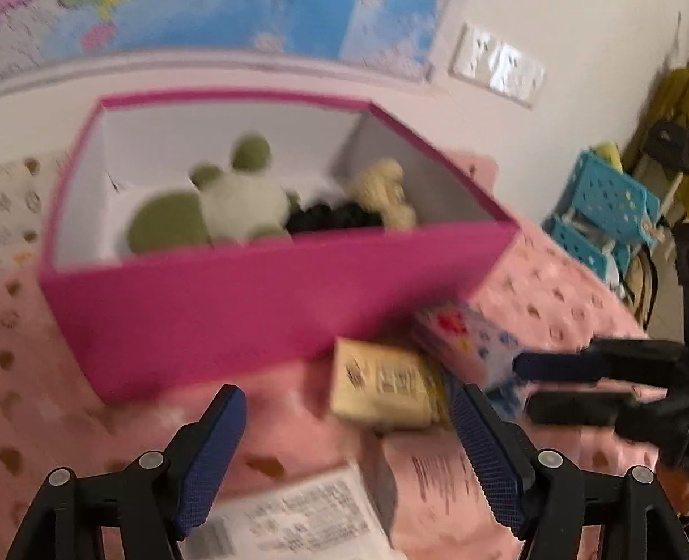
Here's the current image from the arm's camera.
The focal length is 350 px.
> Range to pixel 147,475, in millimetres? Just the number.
63
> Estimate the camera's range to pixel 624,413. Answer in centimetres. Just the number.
11.0
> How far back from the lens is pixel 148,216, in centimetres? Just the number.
20.4
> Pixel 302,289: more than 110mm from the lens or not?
yes
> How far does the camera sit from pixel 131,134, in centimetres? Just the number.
26.1
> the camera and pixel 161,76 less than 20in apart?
yes
